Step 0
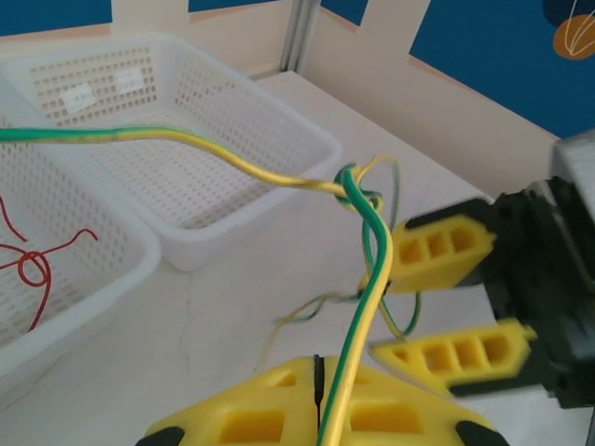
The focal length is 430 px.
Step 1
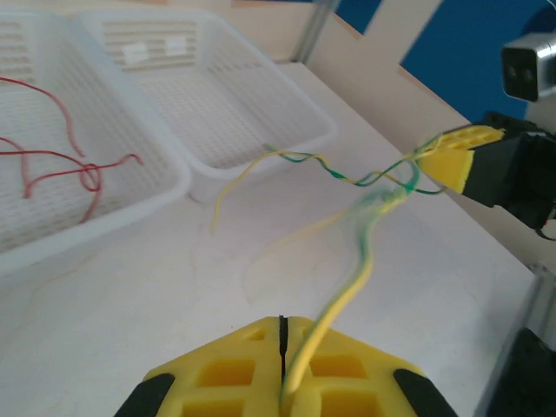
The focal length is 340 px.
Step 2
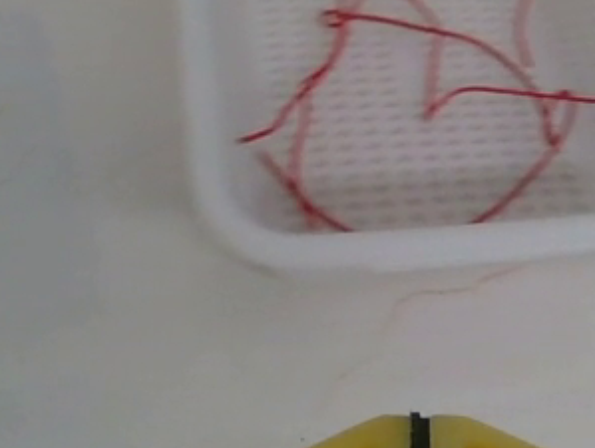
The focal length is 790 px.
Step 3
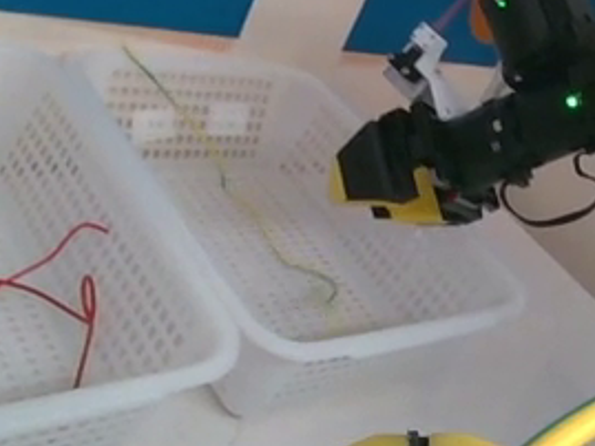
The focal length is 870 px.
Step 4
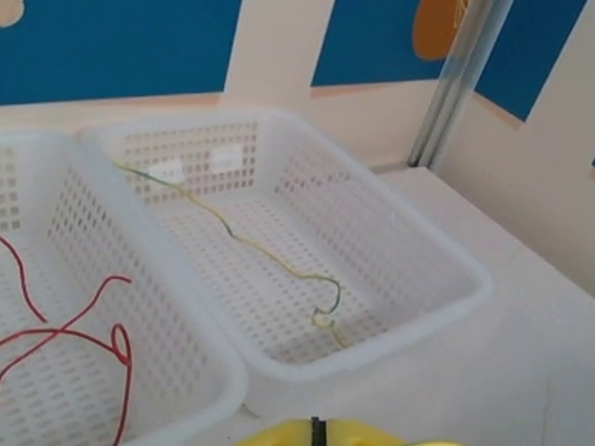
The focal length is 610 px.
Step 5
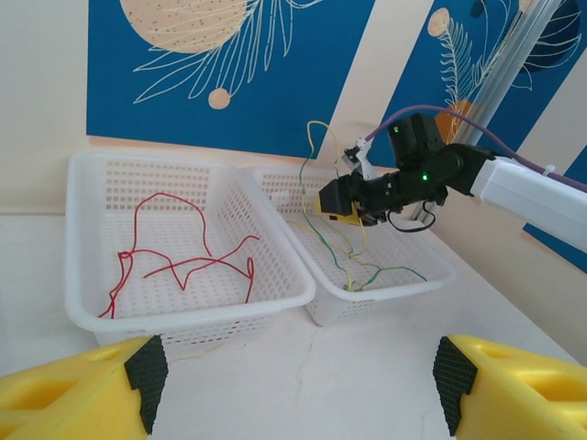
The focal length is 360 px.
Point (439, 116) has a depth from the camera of 32.7 inches.
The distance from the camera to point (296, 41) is 23.1 inches.
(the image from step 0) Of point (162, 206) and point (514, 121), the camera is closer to point (162, 206).
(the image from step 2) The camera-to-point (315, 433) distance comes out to 14.2 inches.
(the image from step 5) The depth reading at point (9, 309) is 15.9 inches.
